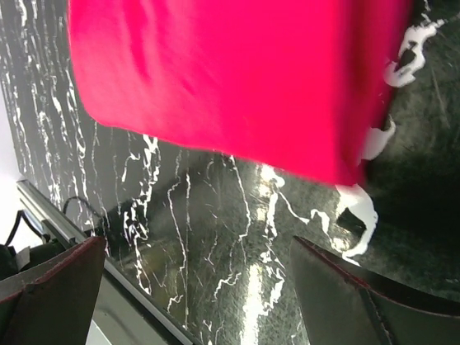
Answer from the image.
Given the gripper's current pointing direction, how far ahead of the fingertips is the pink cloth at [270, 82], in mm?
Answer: Around 54 millimeters.
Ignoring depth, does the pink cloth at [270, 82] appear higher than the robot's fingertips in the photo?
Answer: Yes.
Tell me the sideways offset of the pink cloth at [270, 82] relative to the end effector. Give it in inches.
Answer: Right by 1.4 inches.
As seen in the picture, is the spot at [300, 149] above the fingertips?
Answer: Yes.
